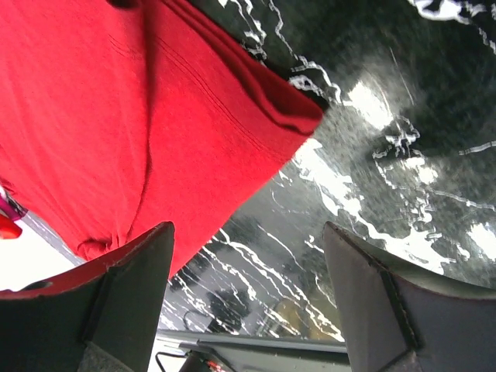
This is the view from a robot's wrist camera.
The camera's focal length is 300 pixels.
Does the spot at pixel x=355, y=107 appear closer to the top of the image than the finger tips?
yes
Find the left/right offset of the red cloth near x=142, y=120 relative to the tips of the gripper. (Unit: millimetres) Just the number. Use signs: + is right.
-73
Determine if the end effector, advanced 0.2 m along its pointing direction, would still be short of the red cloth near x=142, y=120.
no
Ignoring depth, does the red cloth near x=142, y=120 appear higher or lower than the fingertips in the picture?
higher
